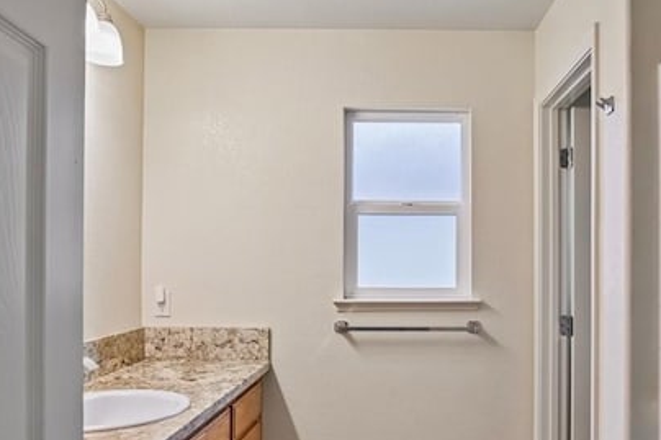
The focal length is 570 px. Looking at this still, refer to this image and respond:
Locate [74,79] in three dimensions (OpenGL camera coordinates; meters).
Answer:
(-0.35, 0.19, -0.85)

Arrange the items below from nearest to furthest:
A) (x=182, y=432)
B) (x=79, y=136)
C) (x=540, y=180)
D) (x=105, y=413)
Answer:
(x=79, y=136), (x=182, y=432), (x=105, y=413), (x=540, y=180)

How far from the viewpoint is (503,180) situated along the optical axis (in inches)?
99.8

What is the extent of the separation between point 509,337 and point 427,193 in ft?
2.50

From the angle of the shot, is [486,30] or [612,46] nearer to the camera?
[612,46]

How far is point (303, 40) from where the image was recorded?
267cm

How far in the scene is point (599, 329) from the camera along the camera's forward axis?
166 centimetres

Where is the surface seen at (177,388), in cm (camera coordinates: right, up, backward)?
(-53, -60, -208)

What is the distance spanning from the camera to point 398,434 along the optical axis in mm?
2517

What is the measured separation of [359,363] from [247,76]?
1.39 metres

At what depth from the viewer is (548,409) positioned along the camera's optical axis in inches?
93.1

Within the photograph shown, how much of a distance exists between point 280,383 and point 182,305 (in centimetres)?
57

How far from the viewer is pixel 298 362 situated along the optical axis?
8.46 feet

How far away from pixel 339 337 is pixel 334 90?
1.12 meters

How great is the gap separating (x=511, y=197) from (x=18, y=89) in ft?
7.08

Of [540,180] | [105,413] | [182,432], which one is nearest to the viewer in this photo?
[182,432]

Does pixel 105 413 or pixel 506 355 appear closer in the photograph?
pixel 105 413

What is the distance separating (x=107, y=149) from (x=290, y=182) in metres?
0.74

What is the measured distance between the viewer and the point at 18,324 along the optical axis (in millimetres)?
695

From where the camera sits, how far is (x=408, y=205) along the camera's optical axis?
8.74 feet

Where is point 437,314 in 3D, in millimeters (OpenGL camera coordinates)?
(485, -428, -2526)

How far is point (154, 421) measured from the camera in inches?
63.6

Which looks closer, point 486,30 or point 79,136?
point 79,136
